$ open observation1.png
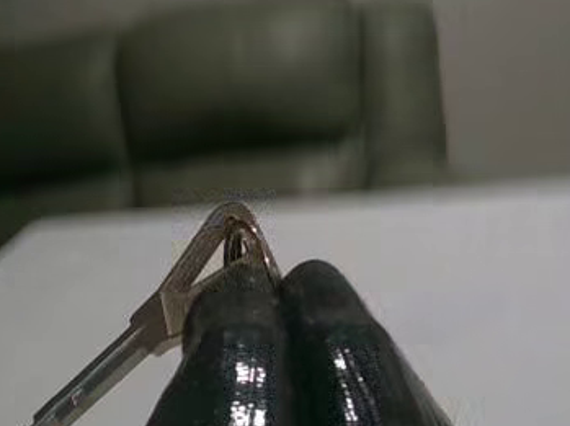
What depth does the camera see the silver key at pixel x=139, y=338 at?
11.1cm

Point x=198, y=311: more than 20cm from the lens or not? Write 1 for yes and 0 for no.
0

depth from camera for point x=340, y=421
6.4cm

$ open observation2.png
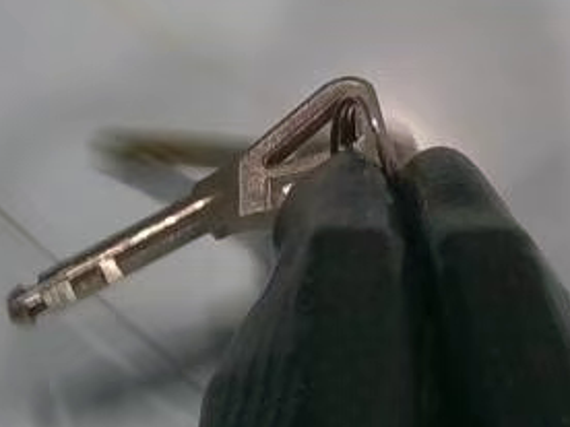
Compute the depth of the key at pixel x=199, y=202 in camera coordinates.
10.8cm

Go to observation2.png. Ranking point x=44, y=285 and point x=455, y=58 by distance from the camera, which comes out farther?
point x=455, y=58

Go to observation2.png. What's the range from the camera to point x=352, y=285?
6.9cm

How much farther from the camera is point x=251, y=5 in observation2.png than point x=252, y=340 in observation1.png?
8.0cm

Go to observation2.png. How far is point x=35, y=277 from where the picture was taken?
12.1cm

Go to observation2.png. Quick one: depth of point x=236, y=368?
6.8cm

